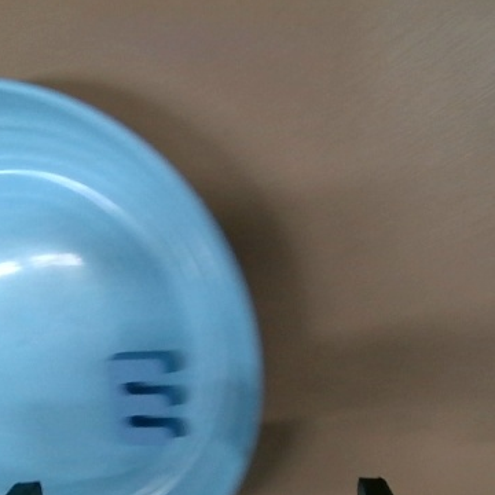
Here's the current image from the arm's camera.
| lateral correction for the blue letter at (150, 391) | left |
